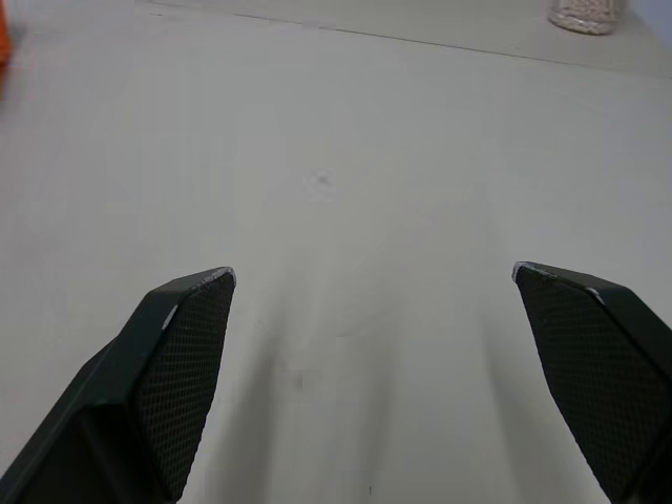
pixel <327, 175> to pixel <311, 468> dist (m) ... 0.119
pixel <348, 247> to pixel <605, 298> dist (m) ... 0.097
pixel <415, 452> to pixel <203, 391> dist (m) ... 0.059
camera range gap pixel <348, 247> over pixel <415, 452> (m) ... 0.049
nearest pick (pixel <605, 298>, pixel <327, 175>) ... pixel <605, 298>
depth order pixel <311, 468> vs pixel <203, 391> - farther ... pixel <311, 468>
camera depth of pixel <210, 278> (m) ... 0.091
